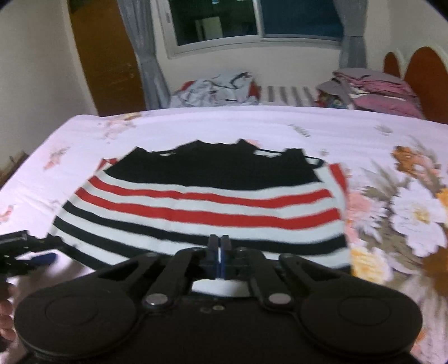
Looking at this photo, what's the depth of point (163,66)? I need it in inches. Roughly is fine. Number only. 69
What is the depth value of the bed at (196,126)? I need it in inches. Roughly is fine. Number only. 20
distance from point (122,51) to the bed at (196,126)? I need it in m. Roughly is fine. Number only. 2.02
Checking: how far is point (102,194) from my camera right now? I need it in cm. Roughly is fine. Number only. 34
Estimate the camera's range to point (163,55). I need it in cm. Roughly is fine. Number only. 170
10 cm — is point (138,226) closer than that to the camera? No.
